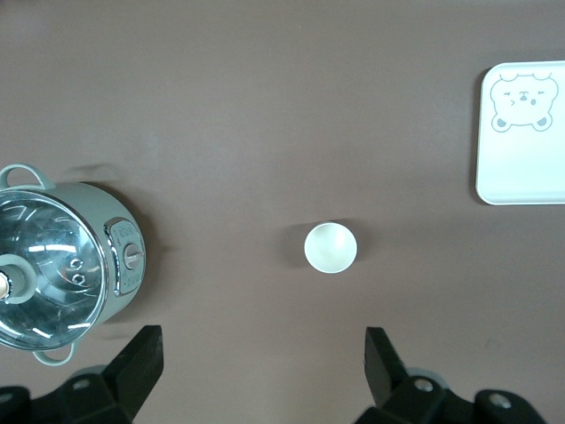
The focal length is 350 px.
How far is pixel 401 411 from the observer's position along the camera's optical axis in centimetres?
9.3

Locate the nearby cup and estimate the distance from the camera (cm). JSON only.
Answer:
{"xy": [331, 248], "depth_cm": 57.7}

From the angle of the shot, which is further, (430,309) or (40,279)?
(430,309)

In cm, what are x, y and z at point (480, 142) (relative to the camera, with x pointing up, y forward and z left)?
(11.2, 55.2, -32.0)

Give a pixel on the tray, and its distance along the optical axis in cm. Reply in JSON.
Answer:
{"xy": [522, 167], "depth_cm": 55.2}

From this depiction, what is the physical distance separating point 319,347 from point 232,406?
20.8 centimetres

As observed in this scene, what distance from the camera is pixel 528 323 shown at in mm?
589

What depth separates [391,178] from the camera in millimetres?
573

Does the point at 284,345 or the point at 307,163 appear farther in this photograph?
the point at 284,345

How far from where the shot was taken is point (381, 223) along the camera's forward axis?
23.02 inches

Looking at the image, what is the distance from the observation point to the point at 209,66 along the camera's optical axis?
57.0 cm

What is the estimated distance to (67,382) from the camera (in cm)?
10.6

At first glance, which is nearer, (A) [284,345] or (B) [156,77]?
(B) [156,77]

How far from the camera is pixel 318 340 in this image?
24.43 inches

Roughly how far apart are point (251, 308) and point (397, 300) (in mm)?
259

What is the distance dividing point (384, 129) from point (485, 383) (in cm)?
48.9

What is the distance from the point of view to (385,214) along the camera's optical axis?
582mm

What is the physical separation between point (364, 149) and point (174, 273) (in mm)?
398

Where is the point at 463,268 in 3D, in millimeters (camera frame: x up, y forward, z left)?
(-98, 585, -311)
